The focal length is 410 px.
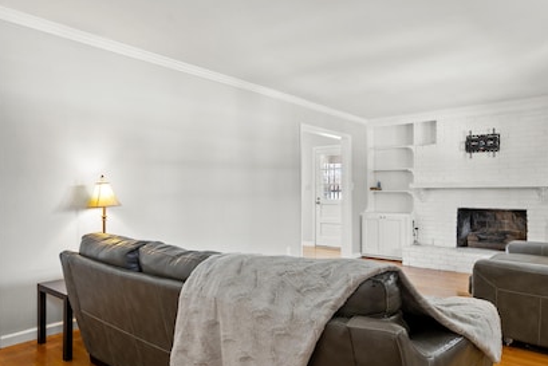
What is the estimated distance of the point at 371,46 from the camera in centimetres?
391

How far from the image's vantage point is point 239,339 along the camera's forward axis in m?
1.46

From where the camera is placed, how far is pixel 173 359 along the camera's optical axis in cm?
168

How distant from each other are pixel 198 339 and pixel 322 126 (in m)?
5.16

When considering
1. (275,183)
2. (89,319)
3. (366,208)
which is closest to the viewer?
(89,319)

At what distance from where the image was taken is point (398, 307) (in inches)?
54.8

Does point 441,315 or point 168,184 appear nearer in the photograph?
point 441,315

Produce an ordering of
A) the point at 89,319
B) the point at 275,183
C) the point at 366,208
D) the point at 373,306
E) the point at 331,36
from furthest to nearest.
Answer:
the point at 366,208, the point at 275,183, the point at 331,36, the point at 89,319, the point at 373,306

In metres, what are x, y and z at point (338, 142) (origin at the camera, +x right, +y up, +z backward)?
(1.29, 0.81, -8.53)

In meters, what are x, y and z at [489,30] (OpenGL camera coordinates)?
(1.77, 1.26, -3.56)

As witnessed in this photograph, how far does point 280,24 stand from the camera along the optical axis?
338 cm

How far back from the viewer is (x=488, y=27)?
3501 millimetres

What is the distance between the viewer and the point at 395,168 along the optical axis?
24.4 feet

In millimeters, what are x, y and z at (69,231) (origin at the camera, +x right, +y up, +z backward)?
(-1710, -402, -3332)

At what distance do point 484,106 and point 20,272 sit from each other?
6390 mm

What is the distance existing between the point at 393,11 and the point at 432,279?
3713 millimetres

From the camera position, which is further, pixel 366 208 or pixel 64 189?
pixel 366 208

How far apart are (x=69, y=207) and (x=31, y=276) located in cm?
61

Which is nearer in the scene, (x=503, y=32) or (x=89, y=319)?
(x=89, y=319)

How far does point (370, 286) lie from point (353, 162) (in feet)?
19.7

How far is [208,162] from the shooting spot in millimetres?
4606

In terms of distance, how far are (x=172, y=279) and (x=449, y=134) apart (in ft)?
19.7

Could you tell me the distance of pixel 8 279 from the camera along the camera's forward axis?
2952 millimetres
